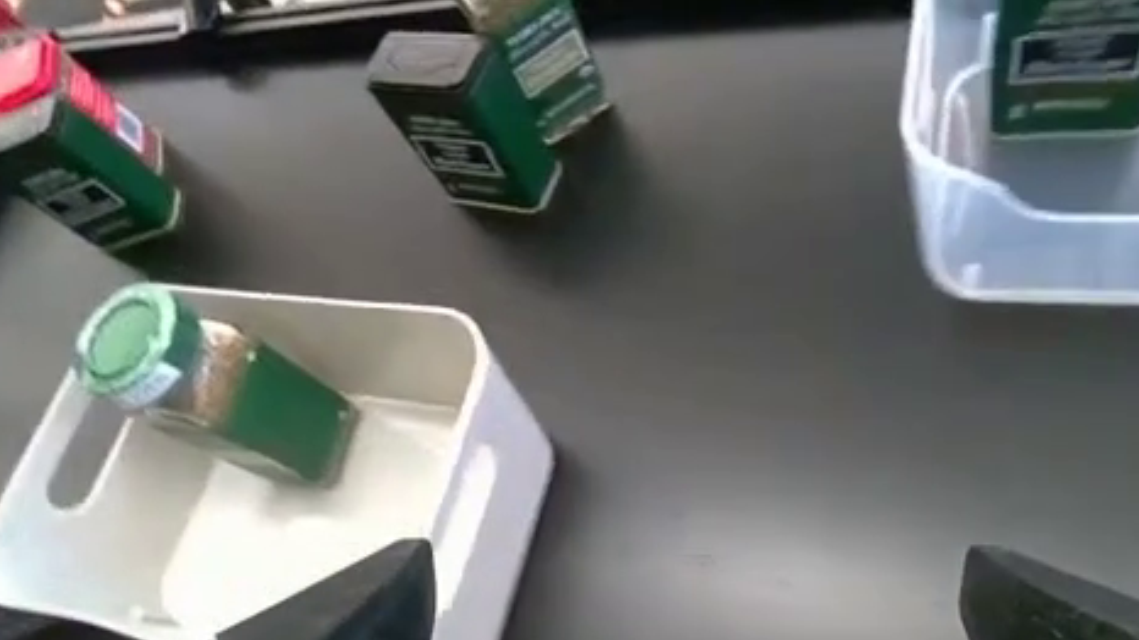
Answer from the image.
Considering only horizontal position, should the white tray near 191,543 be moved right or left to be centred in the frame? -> Right.
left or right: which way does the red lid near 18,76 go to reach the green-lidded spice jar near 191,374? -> Right.
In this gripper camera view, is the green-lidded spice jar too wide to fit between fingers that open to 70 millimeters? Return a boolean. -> False
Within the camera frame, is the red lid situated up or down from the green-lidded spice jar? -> Up.
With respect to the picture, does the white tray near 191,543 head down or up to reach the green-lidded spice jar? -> Up.
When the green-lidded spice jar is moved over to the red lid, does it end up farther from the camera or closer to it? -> Farther.
